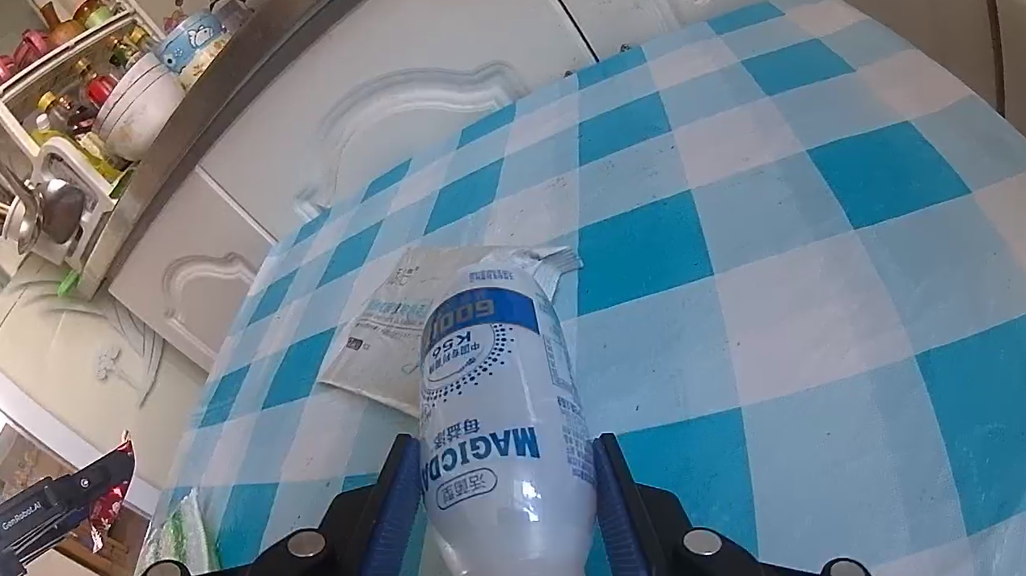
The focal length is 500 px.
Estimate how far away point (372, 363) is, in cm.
23.6
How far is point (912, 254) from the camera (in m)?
0.13
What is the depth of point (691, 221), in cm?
19.5
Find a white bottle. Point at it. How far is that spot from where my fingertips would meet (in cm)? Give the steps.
Where the fingertips would meet: at (516, 460), depth ≈ 12.9 cm
White bottle: at (505, 427), depth ≈ 10.2 cm
Ahead = object depth - fingertip depth = 10.2 - 12.9 = -2.7 cm
Right of the fingertips ≈ -0.3 cm
Down from the fingertips ≈ -1.5 cm
Total distance = √(ahead² + right² + down²) = √((-2.7)² + (-0.3)² + (-1.5)²) = 3.1 cm
